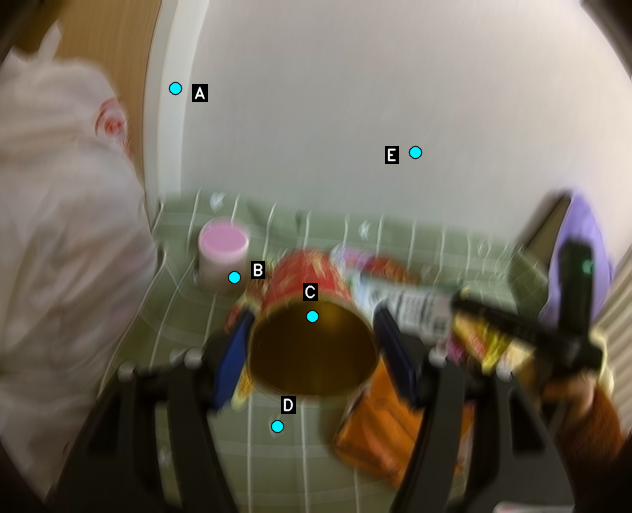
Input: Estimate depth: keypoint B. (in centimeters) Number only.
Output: 23.3
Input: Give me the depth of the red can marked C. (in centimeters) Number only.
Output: 15.5
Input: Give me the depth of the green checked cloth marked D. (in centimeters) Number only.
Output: 17.2
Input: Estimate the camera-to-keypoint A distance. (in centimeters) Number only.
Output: 15.5
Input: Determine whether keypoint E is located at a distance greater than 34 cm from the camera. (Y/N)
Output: N
